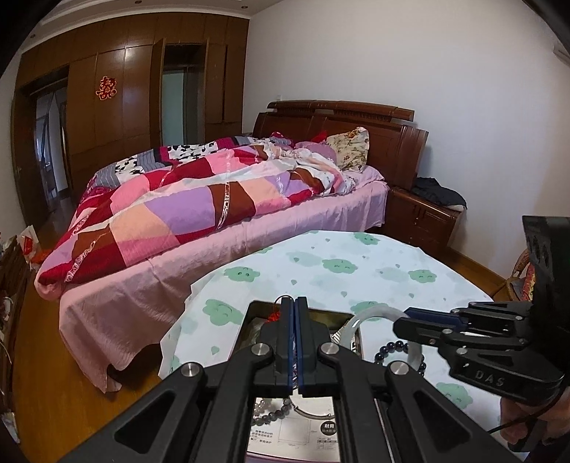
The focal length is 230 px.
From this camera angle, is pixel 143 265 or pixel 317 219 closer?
pixel 143 265

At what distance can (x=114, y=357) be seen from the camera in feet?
1.770

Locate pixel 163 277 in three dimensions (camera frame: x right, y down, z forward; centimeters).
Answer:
(-39.7, 14.3, 64.8)

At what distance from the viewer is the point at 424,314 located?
15.0 centimetres

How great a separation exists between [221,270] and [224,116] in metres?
3.244

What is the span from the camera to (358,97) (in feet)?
5.733

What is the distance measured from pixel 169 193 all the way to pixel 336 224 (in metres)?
0.820

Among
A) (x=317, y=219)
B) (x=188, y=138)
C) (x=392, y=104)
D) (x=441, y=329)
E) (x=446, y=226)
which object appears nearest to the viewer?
(x=441, y=329)

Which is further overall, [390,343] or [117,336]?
[117,336]

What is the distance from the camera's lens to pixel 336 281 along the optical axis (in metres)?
0.397

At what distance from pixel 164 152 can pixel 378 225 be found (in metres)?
1.823

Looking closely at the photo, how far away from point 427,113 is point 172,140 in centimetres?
362.0

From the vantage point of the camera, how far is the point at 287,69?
2.273 m

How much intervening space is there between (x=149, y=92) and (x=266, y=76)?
62.83 inches

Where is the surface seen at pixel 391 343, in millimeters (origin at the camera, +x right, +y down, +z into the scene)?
(152, 158, 268)

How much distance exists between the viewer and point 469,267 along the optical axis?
1.372 metres

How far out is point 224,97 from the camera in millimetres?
2834

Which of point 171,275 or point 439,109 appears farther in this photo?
point 439,109

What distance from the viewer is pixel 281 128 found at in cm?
233.1

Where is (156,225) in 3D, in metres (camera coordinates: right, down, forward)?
(-0.434, -0.025, 0.678)

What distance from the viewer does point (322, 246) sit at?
0.487m

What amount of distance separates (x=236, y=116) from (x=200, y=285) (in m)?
3.369

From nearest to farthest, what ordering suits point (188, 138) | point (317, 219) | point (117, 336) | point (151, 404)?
1. point (151, 404)
2. point (117, 336)
3. point (317, 219)
4. point (188, 138)
